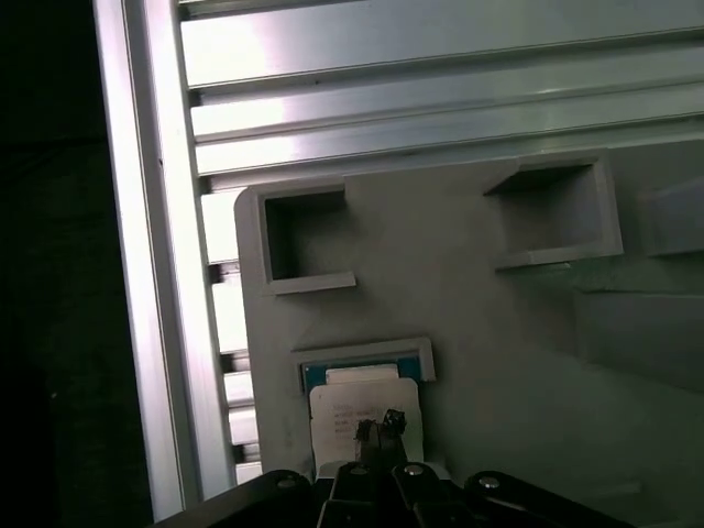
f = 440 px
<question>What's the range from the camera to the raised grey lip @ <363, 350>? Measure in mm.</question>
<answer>176 mm</answer>
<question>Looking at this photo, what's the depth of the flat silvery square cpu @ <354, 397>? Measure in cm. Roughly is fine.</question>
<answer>17 cm</answer>
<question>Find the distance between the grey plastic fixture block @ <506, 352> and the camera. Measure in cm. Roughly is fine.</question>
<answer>19 cm</answer>
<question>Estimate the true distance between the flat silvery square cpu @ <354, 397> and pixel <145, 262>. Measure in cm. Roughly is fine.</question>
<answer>11 cm</answer>
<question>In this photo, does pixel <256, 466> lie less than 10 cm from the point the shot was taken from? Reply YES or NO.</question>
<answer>NO</answer>
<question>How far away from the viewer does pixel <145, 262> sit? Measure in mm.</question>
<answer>191 mm</answer>
